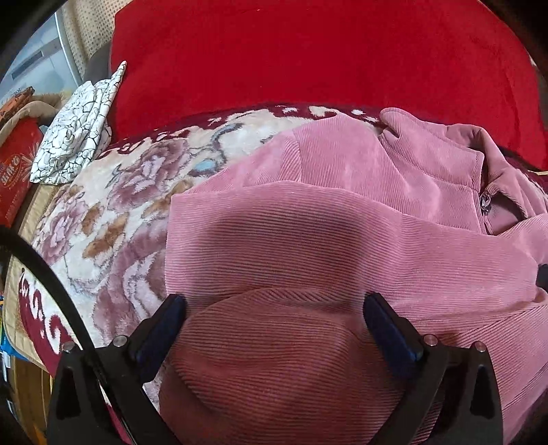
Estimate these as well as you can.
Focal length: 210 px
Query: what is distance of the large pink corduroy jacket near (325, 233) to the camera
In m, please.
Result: 0.105 m
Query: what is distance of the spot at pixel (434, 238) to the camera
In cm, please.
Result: 10.7 cm
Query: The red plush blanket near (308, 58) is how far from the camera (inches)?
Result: 10.4 in
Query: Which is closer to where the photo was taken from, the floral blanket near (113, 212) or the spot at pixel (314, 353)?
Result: the spot at pixel (314, 353)
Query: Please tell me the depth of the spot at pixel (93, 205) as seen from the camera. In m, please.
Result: 0.216 m
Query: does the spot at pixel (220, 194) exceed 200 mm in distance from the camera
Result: no
